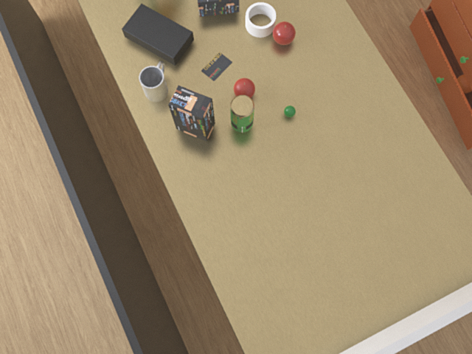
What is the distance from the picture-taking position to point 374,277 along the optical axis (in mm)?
1336

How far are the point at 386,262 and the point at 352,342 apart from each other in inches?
9.18

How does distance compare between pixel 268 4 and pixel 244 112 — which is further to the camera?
pixel 268 4

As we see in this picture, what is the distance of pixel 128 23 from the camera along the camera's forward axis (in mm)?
1501

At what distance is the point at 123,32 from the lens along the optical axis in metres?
1.51

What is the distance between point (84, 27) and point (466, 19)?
5.506ft

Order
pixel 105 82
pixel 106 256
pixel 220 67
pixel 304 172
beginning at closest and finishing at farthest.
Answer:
pixel 106 256
pixel 304 172
pixel 220 67
pixel 105 82

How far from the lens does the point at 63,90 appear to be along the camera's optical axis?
194.8 cm

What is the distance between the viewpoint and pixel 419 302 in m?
1.32

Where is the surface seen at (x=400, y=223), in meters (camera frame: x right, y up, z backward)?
(0.457, -0.128, -1.377)

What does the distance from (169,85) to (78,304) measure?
40.83 inches

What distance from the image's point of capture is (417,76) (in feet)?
7.46

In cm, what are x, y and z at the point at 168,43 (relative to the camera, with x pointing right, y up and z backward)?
(-20.1, 39.7, -148.1)

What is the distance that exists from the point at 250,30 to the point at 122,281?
830mm

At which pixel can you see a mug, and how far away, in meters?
[153,80], 1.490 meters

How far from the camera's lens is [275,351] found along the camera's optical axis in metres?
1.29

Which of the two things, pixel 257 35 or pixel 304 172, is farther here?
pixel 257 35

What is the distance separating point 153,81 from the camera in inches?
58.84
